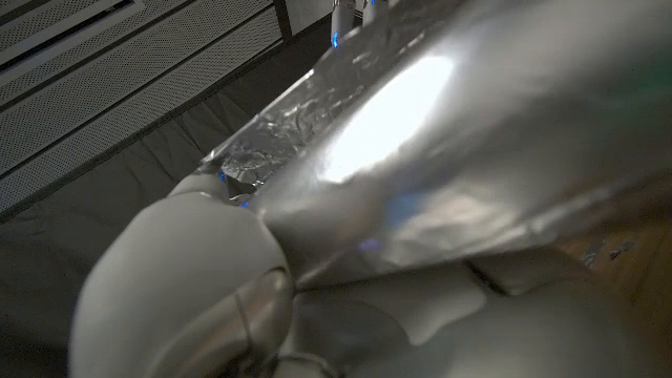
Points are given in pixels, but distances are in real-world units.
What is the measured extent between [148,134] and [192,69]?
76.4 centimetres

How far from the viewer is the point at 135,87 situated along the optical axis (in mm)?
1201

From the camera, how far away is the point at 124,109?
118.1 cm

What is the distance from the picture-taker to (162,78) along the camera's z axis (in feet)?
4.054

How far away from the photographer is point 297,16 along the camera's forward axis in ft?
4.330

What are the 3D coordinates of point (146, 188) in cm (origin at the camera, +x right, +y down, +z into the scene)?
(-47.2, -1.6, 59.8)

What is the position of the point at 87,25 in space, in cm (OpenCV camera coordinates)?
(-102.1, -65.4, 98.2)

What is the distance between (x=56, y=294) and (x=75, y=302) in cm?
4.8

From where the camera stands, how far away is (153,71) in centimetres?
121.3

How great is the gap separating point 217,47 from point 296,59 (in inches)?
29.12

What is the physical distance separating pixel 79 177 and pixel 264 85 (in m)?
0.539

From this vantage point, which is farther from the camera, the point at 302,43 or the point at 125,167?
the point at 302,43

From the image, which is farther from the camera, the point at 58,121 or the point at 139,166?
the point at 58,121

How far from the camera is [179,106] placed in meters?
0.713

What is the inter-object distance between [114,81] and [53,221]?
909 mm

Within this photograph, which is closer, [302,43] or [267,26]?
[302,43]

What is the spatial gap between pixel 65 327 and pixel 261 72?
0.754m

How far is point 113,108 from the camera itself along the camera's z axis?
117.9 centimetres

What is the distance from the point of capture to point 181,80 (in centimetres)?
123.2

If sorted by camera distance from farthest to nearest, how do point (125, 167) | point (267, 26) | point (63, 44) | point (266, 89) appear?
point (267, 26)
point (63, 44)
point (266, 89)
point (125, 167)

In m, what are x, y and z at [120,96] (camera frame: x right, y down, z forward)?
(-1.078, -0.466, 1.196)

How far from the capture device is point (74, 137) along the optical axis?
1.129 metres

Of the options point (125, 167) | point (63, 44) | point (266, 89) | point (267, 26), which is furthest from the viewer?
point (267, 26)
